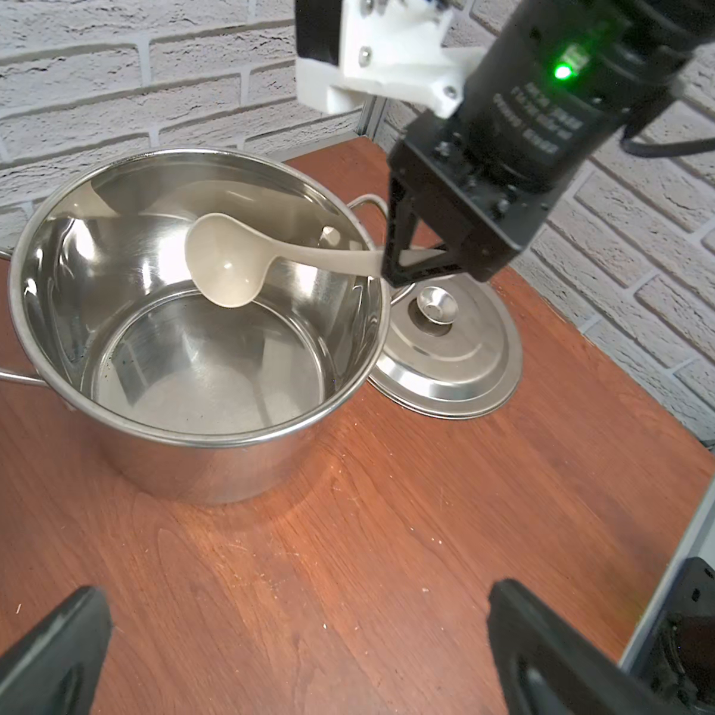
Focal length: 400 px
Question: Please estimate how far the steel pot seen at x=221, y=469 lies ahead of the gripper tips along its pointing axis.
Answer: 0.160 meters

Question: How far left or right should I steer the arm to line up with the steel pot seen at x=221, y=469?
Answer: Left by 0.056 meters

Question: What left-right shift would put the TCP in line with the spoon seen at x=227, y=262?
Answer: Left by 0.063 meters

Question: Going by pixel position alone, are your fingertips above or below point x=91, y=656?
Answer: Above

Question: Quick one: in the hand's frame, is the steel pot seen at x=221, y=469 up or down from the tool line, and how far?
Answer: Down by 0.099 meters

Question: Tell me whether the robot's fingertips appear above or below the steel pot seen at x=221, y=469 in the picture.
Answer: Below

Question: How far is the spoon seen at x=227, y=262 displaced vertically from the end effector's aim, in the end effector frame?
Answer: Up by 0.008 meters

